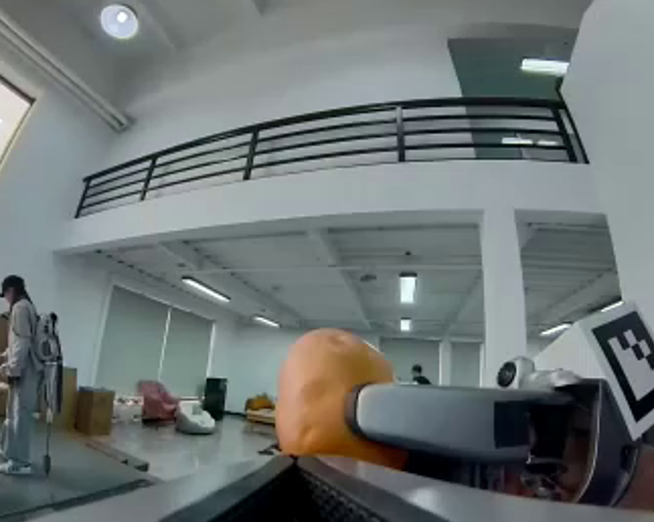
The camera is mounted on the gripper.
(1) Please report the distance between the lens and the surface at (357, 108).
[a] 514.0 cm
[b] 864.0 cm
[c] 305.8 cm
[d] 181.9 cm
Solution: c
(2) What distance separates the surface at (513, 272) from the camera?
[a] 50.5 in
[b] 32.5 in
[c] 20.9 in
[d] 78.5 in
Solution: d
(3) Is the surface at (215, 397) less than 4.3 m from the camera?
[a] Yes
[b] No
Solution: b
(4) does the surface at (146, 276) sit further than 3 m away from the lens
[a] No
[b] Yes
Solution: b
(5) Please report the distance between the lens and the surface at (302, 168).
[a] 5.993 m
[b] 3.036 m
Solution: b
